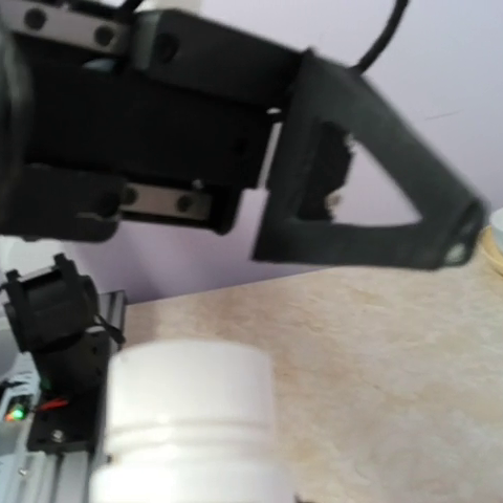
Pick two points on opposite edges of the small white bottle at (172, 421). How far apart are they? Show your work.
True span ≈ 2.7 cm
Edge pixels: (106, 421), (274, 421)
Apparent span = 274 − 106 = 168 px
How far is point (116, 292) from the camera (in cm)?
76.5
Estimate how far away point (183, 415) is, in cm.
7.6
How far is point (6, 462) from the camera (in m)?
0.469
